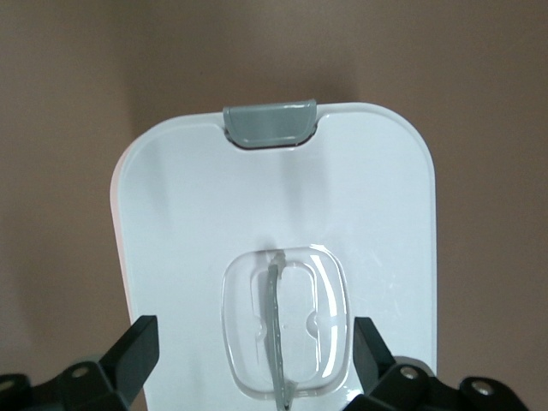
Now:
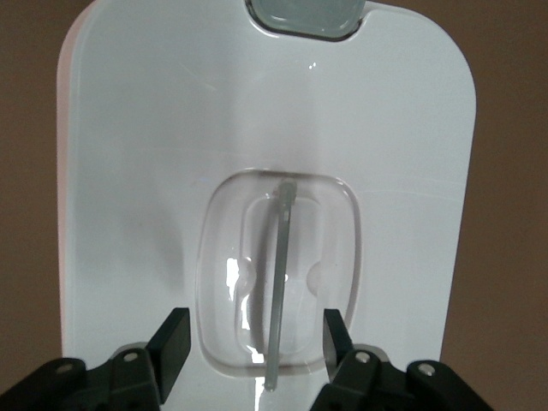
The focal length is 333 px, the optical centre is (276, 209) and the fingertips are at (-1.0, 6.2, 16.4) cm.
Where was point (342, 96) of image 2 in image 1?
[311, 184]
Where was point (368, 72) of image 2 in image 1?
[329, 162]
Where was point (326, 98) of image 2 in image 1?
[298, 188]
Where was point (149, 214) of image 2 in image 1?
[183, 291]
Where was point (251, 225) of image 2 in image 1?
[257, 291]
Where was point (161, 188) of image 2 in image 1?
[188, 272]
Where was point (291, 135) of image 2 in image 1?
[276, 221]
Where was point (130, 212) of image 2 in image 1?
[169, 291]
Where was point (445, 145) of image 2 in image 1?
[407, 208]
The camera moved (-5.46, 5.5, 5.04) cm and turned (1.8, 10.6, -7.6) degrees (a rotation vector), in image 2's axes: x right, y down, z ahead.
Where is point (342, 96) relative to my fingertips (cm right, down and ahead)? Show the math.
In image 1: (311, 184)
Lens distortion: small
Corrected for the turn = (311, 184) rotated by (-1.8, -10.6, 7.6) degrees = (252, 195)
Shift in y = 195 - 96 = 99 px
Pixels from centre = 195 - 209 = -14 px
Depth = (focal length * move down - pixels from centre * move ahead) / shift = (333 * 5.5 - (-14) * 5.04) / 99 = (1831.5 - (-70.56)) / 99 = 1902.06 / 99 = 19.2 cm
Right of the camera = (x - centre x) * depth / focal length = (342 - 276) * 19.2 / 333 = 3.8 cm
Down from the camera = (y - centre y) * depth / focal length = (96 - 209) * 19.2 / 333 = -6.5 cm
From the fingertips = (right, down, depth) - fingertips = (3.8, -6.5, 19.2) - (-1.0, 6.2, 16.4) = (4.8, -12.7, 2.8) cm
Between the fingers? no
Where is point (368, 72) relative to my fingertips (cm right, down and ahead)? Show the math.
In image 1: (329, 162)
Lens distortion: small
Corrected for the turn = (329, 162) rotated by (-1.8, -10.6, 7.6) degrees = (272, 176)
Shift in y = 176 - 72 = 104 px
Pixels from centre = 176 - 209 = -33 px
Depth = (focal length * move down - pixels from centre * move ahead) / shift = (333 * 5.5 - (-33) * 5.04) / 104 = (1831.5 - (-166.32)) / 104 = 1997.82 / 104 = 19.2 cm
Right of the camera = (x - centre x) * depth / focal length = (368 - 276) * 19.2 / 333 = 5.3 cm
Down from the camera = (y - centre y) * depth / focal length = (72 - 209) * 19.2 / 333 = -7.9 cm
From the fingertips = (right, down, depth) - fingertips = (5.3, -7.9, 19.2) - (-1.0, 6.2, 16.4) = (6.3, -14.1, 2.8) cm
Between the fingers? no
